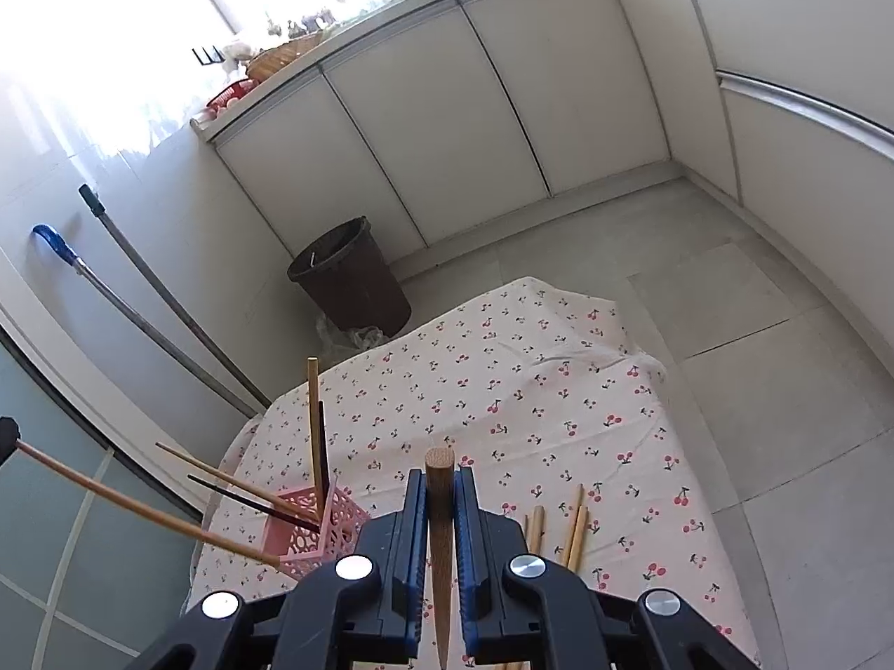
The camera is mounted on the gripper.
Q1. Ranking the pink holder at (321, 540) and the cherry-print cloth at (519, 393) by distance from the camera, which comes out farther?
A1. The cherry-print cloth

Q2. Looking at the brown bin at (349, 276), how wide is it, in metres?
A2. 0.215 metres

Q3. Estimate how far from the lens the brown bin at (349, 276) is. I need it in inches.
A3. 40.9 inches

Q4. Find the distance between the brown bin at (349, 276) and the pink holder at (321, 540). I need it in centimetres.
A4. 83.1 centimetres

